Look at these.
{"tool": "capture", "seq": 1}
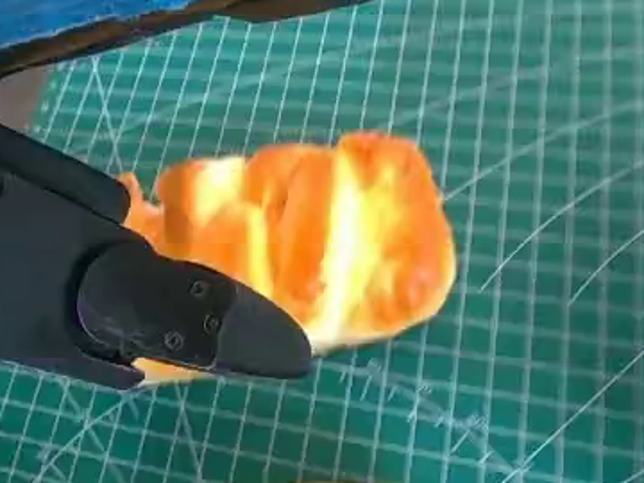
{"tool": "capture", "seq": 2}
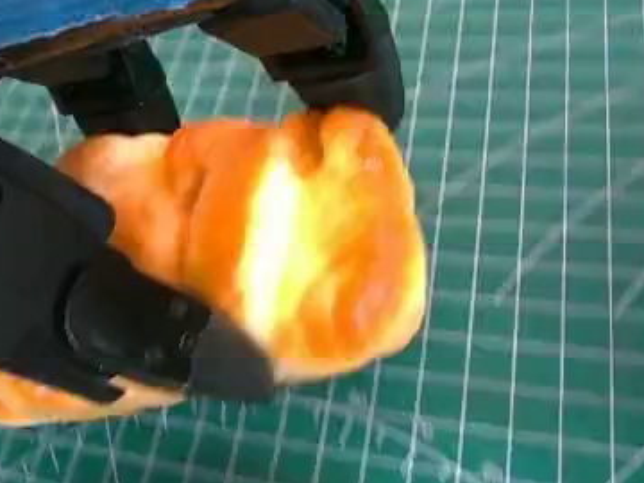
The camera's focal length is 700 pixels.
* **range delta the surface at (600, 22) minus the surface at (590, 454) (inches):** 2
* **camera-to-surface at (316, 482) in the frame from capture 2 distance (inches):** 6
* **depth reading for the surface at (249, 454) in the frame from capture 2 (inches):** 6
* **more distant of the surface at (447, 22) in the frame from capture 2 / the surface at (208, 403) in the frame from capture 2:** surface at (447, 22) in the frame from capture 2
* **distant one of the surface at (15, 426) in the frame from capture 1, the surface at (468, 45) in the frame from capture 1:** surface at (468, 45) in the frame from capture 1
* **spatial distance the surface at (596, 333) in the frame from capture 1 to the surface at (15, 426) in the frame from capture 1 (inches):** 7
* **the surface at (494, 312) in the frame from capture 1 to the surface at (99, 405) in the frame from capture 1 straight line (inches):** 5
